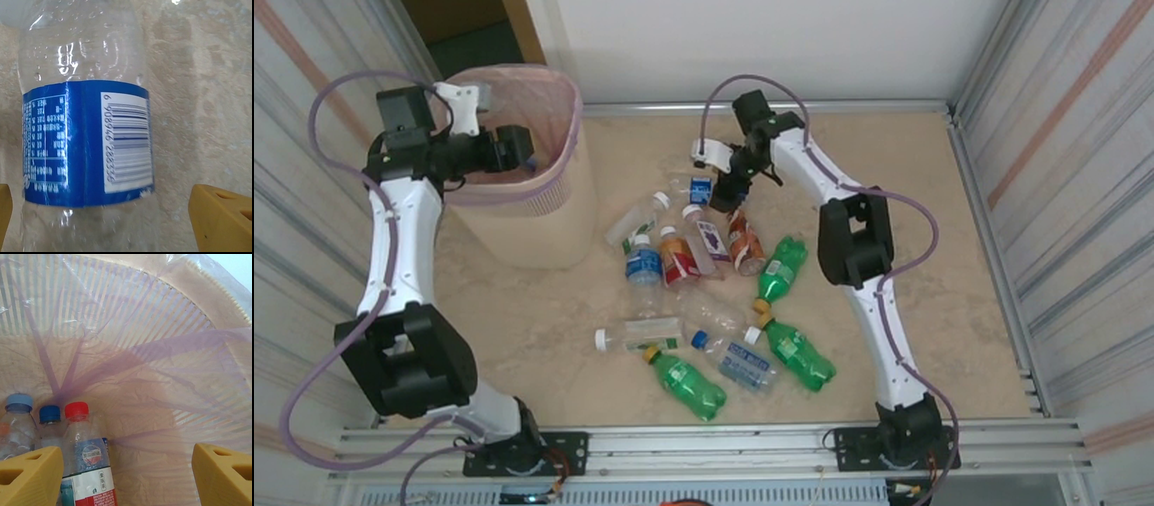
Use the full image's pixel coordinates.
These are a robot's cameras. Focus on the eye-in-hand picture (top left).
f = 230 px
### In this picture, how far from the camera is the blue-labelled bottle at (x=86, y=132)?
The range from the camera to the blue-labelled bottle at (x=86, y=132) is 0.073 m.

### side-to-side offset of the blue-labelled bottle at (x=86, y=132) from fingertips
The sideways correction needed to align the end effector with the blue-labelled bottle at (x=86, y=132) is 0.005 m to the left.

